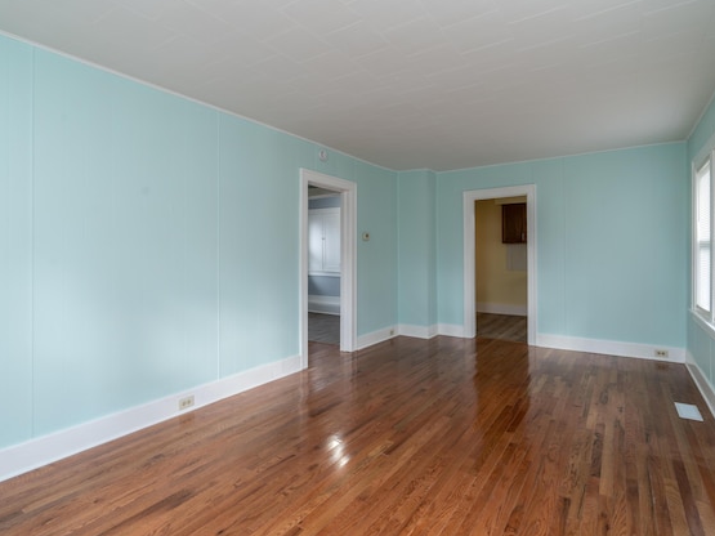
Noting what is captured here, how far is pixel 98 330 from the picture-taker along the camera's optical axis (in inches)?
109

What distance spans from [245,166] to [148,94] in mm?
951

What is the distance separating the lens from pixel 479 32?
229 cm

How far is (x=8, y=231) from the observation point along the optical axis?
7.76ft

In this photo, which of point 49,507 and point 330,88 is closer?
point 49,507

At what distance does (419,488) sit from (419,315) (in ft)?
13.0

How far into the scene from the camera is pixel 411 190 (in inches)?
240

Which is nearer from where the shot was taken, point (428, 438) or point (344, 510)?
point (344, 510)

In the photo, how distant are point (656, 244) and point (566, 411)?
2.74 m

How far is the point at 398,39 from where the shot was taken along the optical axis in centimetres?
237

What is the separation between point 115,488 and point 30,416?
730 mm

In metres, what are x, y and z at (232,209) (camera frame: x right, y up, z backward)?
(-1.10, 0.52, -3.64)

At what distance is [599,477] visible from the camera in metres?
2.24

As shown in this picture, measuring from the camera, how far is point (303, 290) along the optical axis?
4385 millimetres

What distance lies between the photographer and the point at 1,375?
7.73 ft

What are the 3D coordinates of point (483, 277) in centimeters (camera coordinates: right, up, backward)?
(278, -21, -886)

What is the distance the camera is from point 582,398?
3.45 meters

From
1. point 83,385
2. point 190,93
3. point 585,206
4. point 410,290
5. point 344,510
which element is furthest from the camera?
point 410,290

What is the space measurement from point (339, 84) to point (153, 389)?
8.70 ft

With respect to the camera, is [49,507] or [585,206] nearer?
[49,507]

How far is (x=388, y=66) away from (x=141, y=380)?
9.22ft

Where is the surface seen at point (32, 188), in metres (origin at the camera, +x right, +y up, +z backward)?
(-1.92, 0.47, -2.47)

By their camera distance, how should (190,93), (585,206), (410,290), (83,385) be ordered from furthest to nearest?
(410,290)
(585,206)
(190,93)
(83,385)
